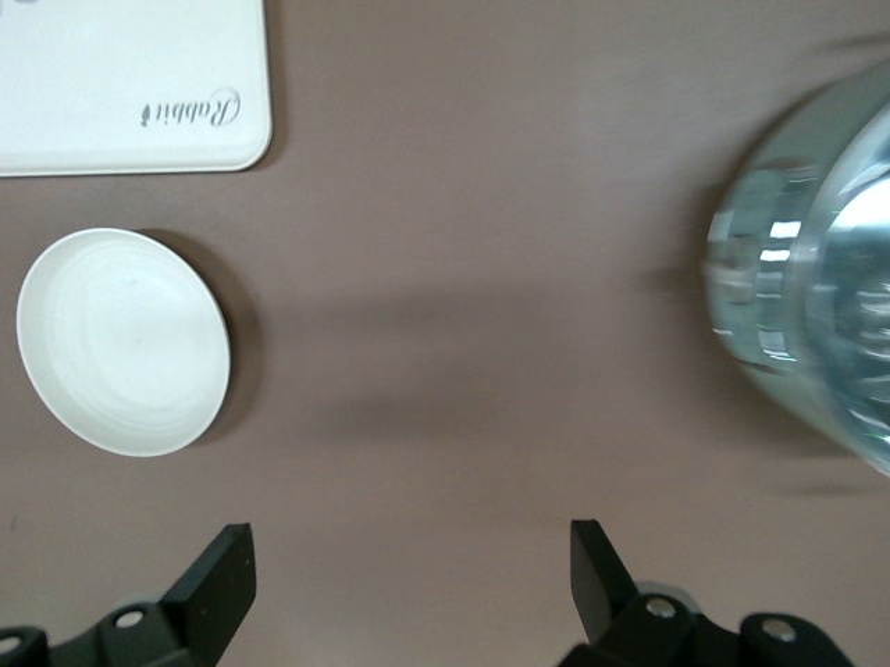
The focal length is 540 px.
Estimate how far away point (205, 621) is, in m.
0.119
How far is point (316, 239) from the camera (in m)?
0.434
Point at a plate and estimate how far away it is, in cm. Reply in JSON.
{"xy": [121, 327], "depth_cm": 48.1}
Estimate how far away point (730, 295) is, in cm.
31.9
